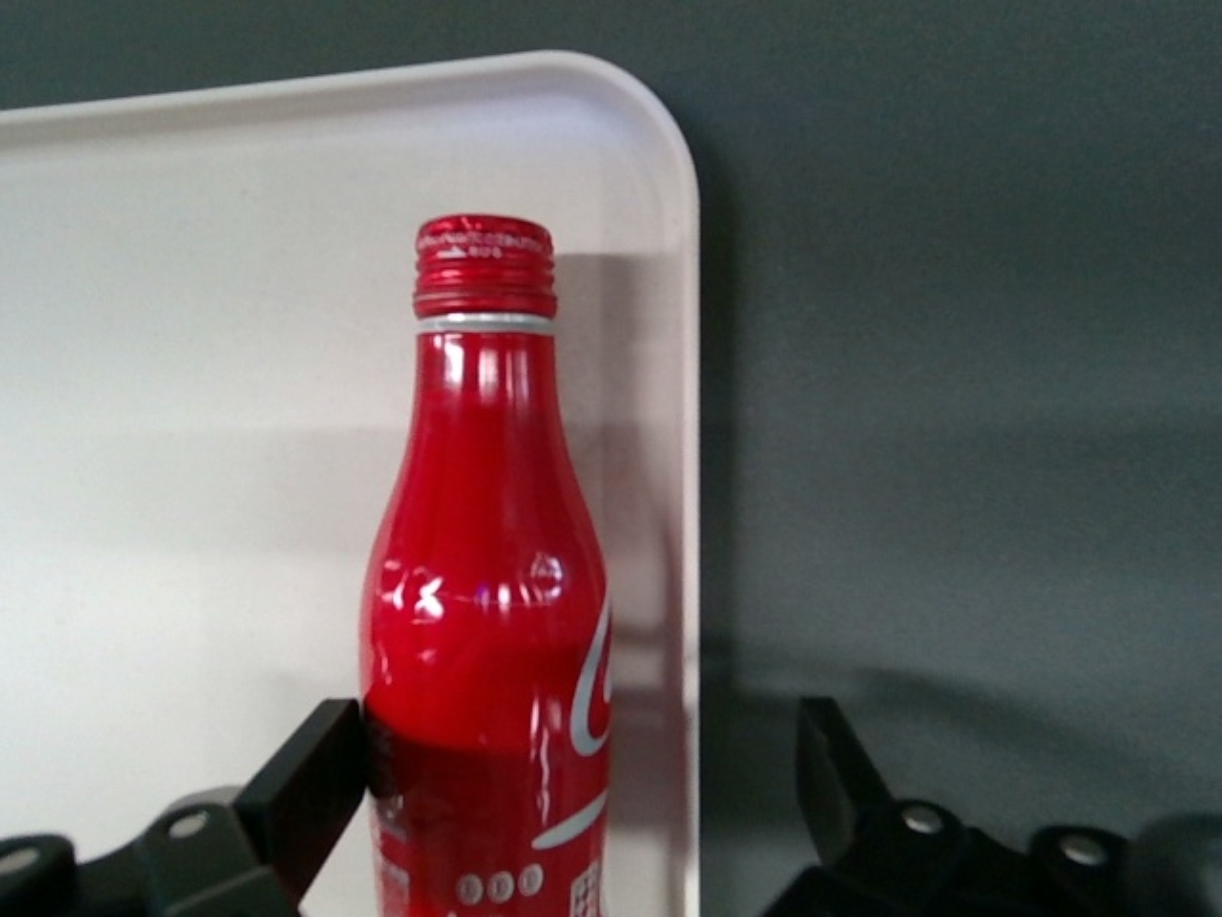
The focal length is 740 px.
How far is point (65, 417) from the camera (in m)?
0.20
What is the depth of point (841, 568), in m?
0.17
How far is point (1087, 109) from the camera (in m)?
0.15
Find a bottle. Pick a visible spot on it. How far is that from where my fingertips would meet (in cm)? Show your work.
Where the fingertips would meet: at (573, 712), depth ≈ 15.5 cm
Bottle: at (485, 616), depth ≈ 12.8 cm
Ahead = object depth - fingertip depth = 12.8 - 15.5 = -2.7 cm
Right of the fingertips ≈ -1.3 cm
Down from the fingertips ≈ -2.6 cm
Distance = sqrt(ahead^2 + right^2 + down^2) = sqrt((-2.7)^2 + (-1.3)^2 + (-2.6)^2) = 4.0 cm
